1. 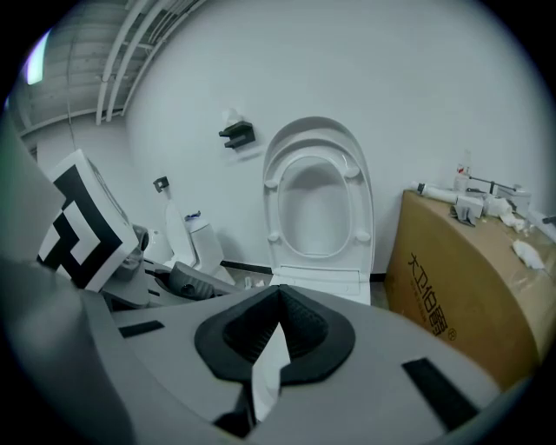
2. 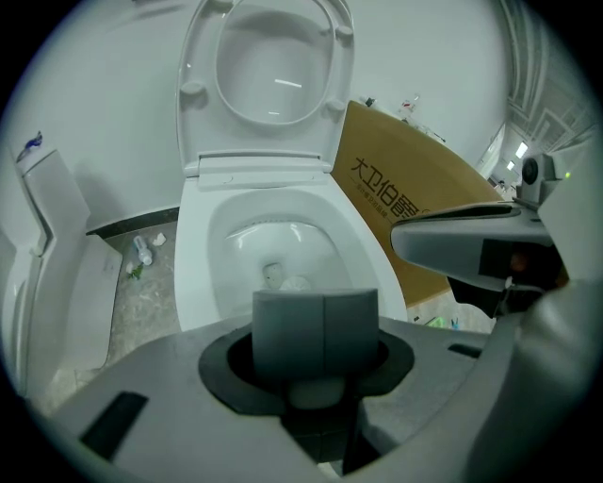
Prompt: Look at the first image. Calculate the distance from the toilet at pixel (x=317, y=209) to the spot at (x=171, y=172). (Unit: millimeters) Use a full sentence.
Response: The straight-line distance between the toilet at pixel (x=317, y=209) and the spot at (x=171, y=172) is 1419 mm.

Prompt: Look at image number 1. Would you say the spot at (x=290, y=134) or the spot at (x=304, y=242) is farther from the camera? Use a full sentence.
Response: Out of the spot at (x=290, y=134) and the spot at (x=304, y=242), the one further from the camera is the spot at (x=304, y=242).

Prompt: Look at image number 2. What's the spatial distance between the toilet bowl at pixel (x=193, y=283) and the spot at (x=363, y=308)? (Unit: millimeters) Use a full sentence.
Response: A straight line from the toilet bowl at pixel (x=193, y=283) to the spot at (x=363, y=308) would be 191 mm long.

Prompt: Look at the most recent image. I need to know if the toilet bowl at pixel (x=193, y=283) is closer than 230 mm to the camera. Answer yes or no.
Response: Yes.

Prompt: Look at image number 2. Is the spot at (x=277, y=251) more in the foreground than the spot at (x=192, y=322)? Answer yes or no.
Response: No.

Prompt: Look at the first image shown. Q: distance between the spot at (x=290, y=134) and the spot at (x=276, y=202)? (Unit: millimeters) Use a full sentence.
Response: Between the spot at (x=290, y=134) and the spot at (x=276, y=202), the distance is 238 mm.

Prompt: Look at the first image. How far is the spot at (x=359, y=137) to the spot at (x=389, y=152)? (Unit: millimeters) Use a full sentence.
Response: The actual distance between the spot at (x=359, y=137) and the spot at (x=389, y=152) is close to 156 mm.

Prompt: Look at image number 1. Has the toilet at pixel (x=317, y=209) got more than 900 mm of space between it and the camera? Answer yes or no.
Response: No.

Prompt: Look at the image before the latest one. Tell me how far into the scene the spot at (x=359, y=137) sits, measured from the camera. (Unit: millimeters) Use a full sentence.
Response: Along the camera's viewing axis, the spot at (x=359, y=137) is 483 mm out.

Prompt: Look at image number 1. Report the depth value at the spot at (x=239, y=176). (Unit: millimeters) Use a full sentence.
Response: The spot at (x=239, y=176) has a depth from the camera of 801 mm.

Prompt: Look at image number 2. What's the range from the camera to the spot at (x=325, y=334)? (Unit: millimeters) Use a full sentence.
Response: The depth of the spot at (x=325, y=334) is 60 mm.

